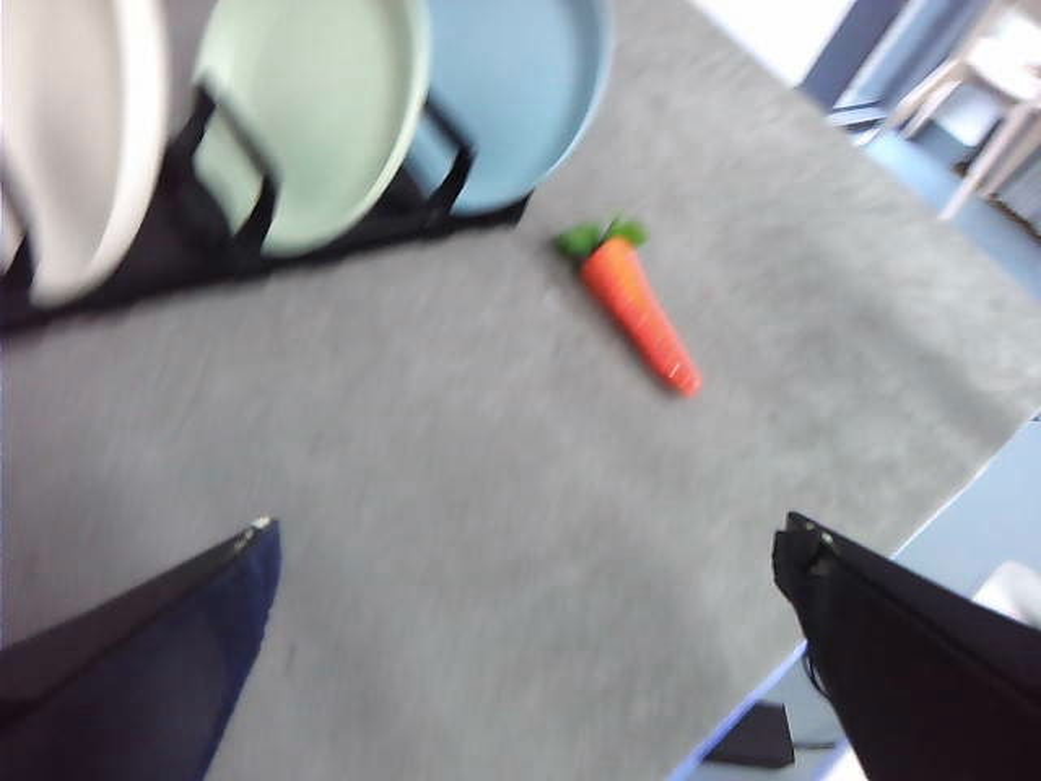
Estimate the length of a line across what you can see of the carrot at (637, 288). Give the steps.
Physical size ~ 15.6 cm
Edges: (590, 223), (700, 374)
Size in the image = sqrt((700 - 590)**2 + (374 - 223)**2) = 187 px
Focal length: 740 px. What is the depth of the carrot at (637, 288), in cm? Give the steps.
Distance = focal length * physical size / size in the image = 740 * 15.6 / 187 = 61.7 cm
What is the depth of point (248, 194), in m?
0.483
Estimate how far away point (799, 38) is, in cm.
147.4
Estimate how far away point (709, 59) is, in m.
0.971
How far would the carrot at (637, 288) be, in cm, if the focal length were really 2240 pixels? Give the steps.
Distance = focal length * physical size / size in the image = 2240 * 15.6 / 187 = 186.9 cm
